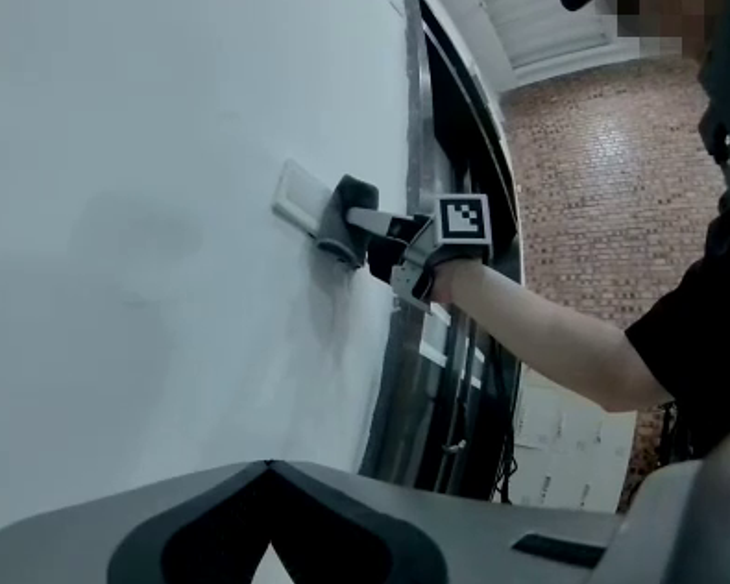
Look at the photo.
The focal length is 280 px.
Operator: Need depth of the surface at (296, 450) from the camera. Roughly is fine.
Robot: 13 in
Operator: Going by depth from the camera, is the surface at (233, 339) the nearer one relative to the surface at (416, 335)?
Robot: yes
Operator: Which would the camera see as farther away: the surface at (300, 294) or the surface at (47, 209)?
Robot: the surface at (300, 294)
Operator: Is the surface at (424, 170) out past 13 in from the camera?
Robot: yes
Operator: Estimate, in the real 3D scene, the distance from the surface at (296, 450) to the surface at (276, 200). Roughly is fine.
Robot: 13 in
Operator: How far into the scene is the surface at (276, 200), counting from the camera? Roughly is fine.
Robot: 13 in
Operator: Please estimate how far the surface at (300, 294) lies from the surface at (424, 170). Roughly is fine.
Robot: 18 in
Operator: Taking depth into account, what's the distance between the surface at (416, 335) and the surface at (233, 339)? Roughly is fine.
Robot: 14 in
